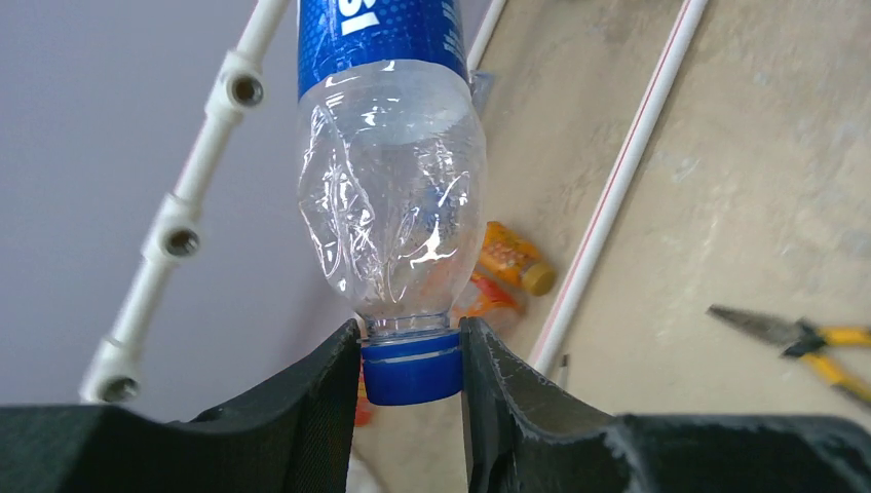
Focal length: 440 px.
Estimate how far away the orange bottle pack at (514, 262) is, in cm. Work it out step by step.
Physical size ≈ 6.2 cm
Edge pixels: (502, 281), (528, 241)
Size in pixels = √((528 − 502)² + (281 − 241)²) = 48 px
Depth = focal length × physical size ÷ size in pixels = 440 × 6.2 ÷ 48 = 56.8 cm
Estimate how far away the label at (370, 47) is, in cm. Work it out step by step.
Physical size ≈ 5.1 cm
Edge pixels: (298, 48), (463, 46)
Size in pixels = √((463 − 298)² + (48 − 46)²) = 165 px
Depth = focal length × physical size ÷ size in pixels = 440 × 5.1 ÷ 165 = 13.6 cm
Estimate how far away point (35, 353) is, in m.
0.559
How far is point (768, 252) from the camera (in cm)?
40.0
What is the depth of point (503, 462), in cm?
7.1
